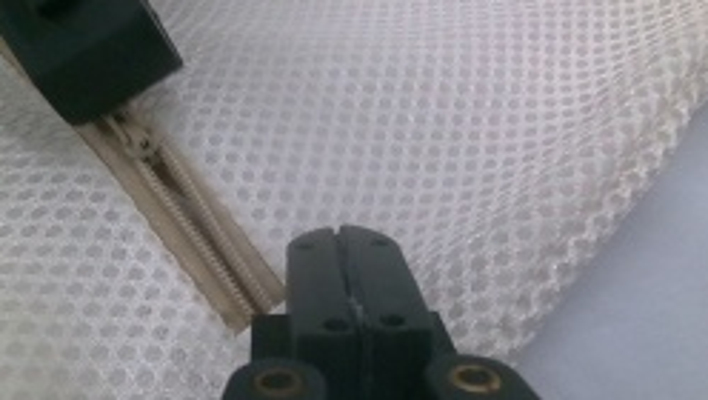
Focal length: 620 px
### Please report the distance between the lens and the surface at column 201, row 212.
9.8 cm

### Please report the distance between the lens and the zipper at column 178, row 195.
10.0 cm

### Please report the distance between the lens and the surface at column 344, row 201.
10.5 cm

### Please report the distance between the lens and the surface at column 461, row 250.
9.9 cm

